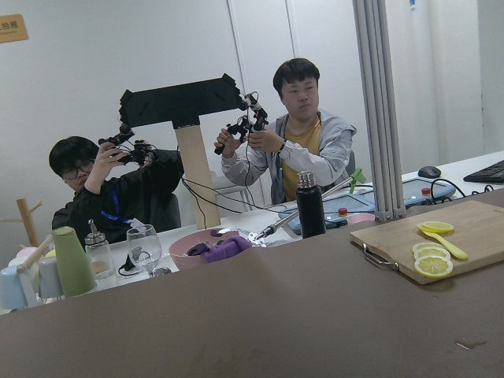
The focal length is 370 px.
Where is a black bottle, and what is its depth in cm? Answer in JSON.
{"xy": [309, 193], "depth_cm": 99.1}
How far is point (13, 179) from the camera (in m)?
2.38
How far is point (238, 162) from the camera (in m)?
1.72
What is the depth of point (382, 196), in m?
0.87
